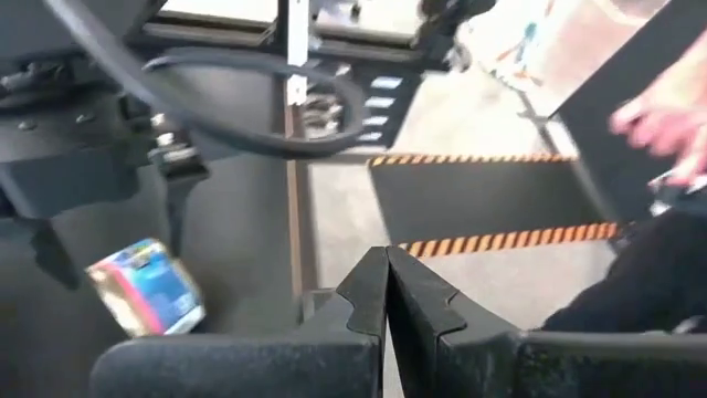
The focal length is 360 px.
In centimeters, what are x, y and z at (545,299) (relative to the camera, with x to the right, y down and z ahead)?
(74.5, 38.2, 139.8)

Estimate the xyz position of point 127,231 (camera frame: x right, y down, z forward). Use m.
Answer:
(-0.227, 0.030, 0.353)

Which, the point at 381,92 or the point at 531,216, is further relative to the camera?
the point at 531,216

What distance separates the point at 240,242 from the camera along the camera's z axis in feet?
1.224

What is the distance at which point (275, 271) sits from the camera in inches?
14.30

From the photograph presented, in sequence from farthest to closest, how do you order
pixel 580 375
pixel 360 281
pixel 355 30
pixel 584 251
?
pixel 584 251 → pixel 355 30 → pixel 360 281 → pixel 580 375

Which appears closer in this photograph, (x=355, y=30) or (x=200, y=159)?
(x=200, y=159)

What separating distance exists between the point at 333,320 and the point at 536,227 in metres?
1.743

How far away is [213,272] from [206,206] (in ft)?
0.259

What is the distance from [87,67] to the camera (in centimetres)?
18.3

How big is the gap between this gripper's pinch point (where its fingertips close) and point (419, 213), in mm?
1409

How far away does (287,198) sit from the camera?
16.39 inches

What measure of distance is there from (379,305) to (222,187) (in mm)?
374

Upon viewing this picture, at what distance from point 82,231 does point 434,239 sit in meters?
1.245

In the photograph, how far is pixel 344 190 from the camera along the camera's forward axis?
1485 millimetres

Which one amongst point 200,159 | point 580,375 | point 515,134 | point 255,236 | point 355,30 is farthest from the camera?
point 515,134

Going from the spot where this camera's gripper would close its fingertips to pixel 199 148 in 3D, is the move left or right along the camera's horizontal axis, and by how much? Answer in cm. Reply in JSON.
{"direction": "left", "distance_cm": 11.1}

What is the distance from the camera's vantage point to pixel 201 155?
0.765 feet

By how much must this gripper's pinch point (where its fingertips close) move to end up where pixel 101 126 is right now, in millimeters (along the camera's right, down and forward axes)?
(-133, -55, 61)

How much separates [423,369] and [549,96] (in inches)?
103.90

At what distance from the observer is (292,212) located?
40.7 cm

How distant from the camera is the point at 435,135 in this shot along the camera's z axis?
1823 millimetres

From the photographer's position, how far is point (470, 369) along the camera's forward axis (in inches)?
1.88

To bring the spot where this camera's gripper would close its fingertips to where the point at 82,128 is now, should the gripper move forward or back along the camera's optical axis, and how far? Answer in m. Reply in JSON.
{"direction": "forward", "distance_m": 0.058}

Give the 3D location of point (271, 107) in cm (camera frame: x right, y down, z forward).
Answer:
(-11.7, -13.0, 49.4)

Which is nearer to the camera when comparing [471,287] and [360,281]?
[360,281]

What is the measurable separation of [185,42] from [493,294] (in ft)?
4.209
